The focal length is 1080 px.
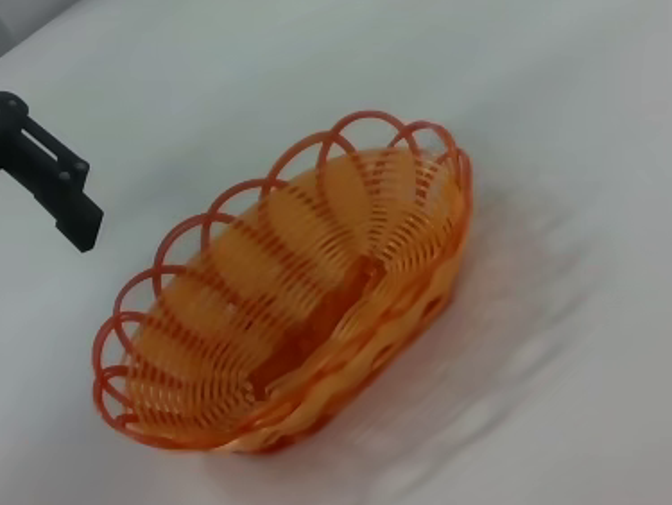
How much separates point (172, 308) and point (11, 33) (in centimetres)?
50.0

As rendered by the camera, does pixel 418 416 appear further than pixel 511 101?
No

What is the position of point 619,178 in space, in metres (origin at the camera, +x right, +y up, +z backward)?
(0.111, 0.029, -0.433)

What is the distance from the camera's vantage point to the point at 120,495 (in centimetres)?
43.8

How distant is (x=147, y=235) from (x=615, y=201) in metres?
0.249

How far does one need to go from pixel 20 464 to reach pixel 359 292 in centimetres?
17.0

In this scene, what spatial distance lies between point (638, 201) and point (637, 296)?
0.154 ft

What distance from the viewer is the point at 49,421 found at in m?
0.493

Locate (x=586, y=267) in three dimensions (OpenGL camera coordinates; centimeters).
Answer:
(9.2, -0.5, -40.8)

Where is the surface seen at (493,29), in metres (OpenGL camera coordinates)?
(0.080, 0.113, -0.550)

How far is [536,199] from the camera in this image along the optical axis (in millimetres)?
446

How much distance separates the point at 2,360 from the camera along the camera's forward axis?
1.788 feet

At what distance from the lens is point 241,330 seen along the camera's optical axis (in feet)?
1.488

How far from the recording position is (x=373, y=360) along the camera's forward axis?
1.334ft

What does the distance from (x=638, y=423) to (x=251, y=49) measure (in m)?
0.382

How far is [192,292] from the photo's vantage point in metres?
0.458

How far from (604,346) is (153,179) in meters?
0.304

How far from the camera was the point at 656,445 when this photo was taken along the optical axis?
34.5 centimetres

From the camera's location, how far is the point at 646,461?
344 mm

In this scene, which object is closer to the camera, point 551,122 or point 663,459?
point 663,459
